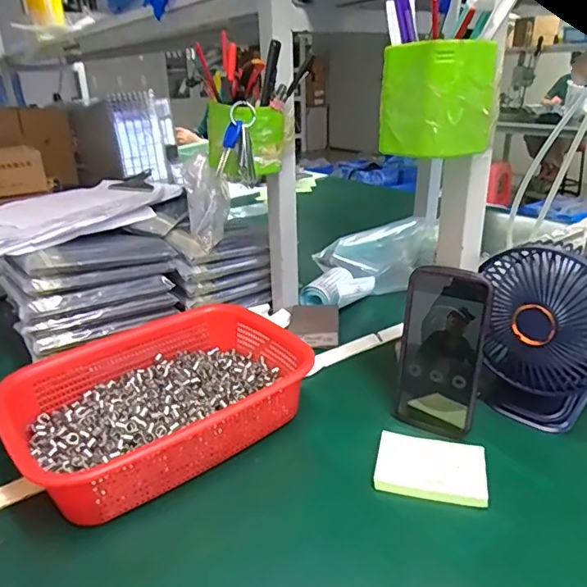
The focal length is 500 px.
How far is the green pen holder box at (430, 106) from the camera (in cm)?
39.7
